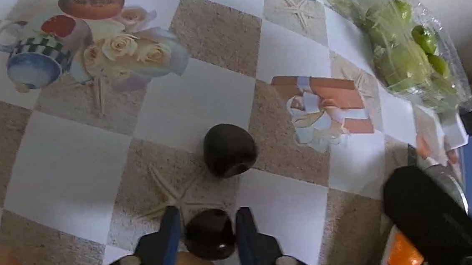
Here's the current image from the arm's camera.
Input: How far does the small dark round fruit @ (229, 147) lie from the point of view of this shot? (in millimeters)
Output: 131
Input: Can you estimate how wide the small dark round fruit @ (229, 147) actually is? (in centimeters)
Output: 3
